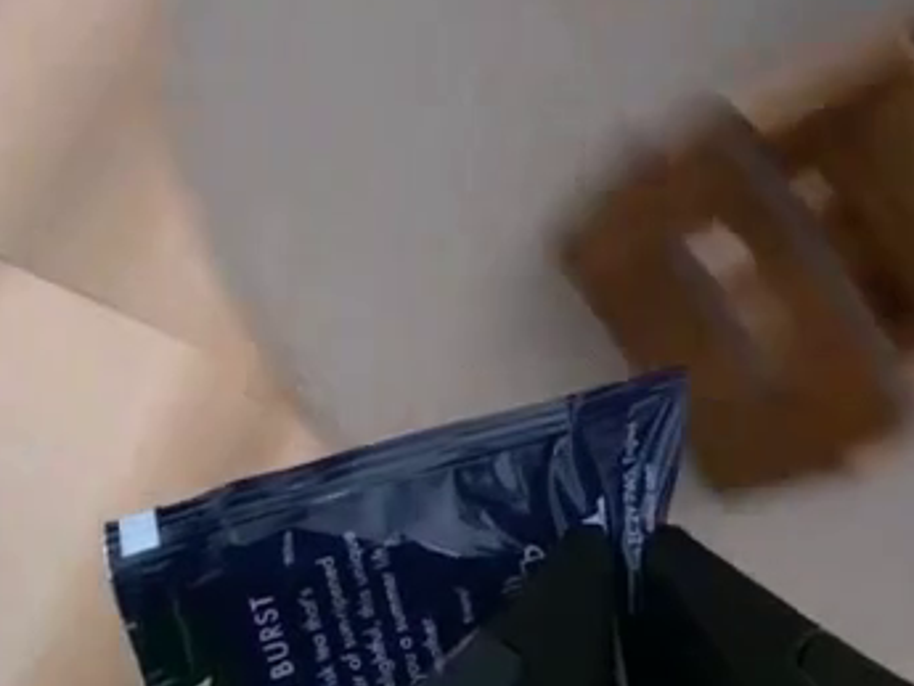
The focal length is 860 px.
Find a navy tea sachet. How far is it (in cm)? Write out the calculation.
Pixel: (390, 573)
Edges: (132, 653), (666, 507)
Apparent span = sqrt((666 - 132)^2 + (653 - 507)^2) = 554 px
Physical span: about 6.6 cm
Depth = focal length * physical span / apparent span = 860 * 6.6 / 554 = 10.2 cm
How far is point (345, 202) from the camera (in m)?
0.189
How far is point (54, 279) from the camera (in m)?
0.163
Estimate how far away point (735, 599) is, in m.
0.081
